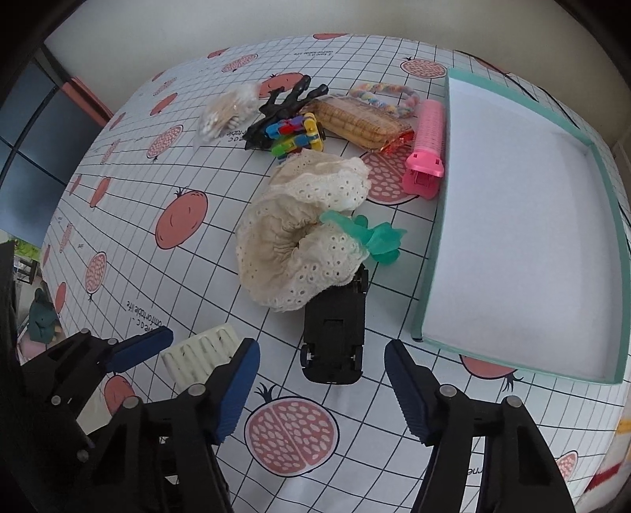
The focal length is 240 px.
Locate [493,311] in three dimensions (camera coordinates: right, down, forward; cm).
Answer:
(11.9, 2.2, 13.4)

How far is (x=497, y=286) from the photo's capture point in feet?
0.449

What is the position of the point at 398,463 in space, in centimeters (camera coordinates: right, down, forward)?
(5.3, 12.5, 12.3)

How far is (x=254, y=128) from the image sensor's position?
0.182 m

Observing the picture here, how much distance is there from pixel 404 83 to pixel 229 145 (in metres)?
0.218

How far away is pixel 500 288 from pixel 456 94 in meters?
0.226

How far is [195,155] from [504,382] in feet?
1.211

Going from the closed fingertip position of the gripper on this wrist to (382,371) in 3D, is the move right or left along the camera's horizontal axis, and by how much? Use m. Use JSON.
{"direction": "right", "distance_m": 0.038}

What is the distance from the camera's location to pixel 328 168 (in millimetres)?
137

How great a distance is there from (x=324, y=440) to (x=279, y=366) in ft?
0.198

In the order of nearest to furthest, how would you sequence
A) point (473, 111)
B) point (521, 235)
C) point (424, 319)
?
point (424, 319) → point (521, 235) → point (473, 111)

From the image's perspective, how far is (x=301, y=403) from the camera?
0.480ft

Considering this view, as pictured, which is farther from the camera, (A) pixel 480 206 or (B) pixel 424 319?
(A) pixel 480 206

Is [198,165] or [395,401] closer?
[395,401]

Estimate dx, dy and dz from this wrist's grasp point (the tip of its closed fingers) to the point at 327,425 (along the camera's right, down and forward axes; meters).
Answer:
(0.004, 0.060, 0.010)

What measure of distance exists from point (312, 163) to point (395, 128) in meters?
0.072

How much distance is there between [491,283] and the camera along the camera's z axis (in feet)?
0.454

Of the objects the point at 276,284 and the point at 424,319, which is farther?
the point at 276,284

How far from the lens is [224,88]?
0.271 meters

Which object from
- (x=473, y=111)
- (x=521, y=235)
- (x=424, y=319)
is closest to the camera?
(x=424, y=319)

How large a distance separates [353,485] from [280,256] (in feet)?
0.560

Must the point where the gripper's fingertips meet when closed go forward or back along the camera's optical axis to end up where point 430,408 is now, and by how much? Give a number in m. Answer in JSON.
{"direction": "back", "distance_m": 0.063}

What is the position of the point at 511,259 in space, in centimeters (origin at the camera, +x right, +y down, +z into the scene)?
(14.2, -1.4, 13.8)

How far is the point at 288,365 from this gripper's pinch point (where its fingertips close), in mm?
40

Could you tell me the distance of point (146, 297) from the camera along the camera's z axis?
194 mm

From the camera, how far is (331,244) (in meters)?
0.124

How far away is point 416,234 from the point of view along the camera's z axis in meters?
0.160
